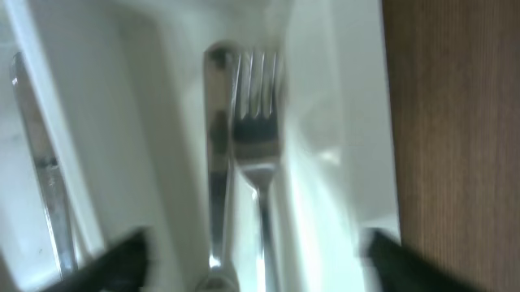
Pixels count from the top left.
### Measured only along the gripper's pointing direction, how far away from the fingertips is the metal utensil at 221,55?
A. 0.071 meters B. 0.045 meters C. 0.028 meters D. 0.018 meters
A

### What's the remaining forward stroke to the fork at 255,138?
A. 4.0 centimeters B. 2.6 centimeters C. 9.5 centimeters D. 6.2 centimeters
D

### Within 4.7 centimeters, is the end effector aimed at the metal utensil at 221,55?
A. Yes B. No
B

